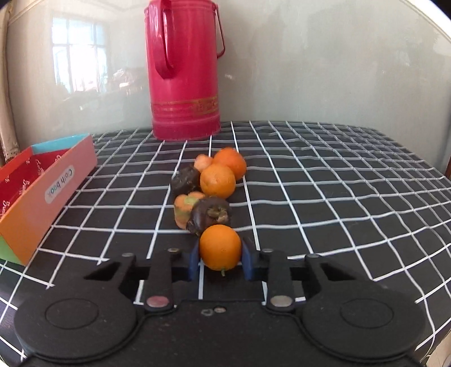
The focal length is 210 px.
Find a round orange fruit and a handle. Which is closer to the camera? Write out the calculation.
Round orange fruit: at (218, 181), depth ~ 20.7 cm
Handle: at (158, 19), depth ~ 23.9 cm
Compare the depths: 20.7 < 23.9
Closer: round orange fruit
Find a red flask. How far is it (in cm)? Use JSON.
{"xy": [180, 28], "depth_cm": 27.1}
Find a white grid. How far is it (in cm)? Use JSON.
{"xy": [263, 140], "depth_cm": 37.7}
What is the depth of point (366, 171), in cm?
27.5
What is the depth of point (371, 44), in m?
0.369
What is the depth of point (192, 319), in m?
0.049
